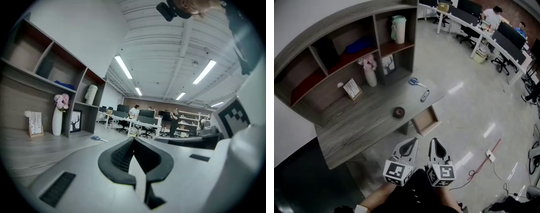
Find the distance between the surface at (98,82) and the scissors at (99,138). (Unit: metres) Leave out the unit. 0.57
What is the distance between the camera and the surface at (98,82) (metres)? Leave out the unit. 0.62
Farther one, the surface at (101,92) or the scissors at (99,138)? surface at (101,92)
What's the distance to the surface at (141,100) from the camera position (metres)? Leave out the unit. 5.16
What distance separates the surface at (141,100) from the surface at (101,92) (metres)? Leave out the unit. 4.71
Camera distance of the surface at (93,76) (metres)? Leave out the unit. 0.51
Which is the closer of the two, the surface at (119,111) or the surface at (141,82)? surface at (119,111)
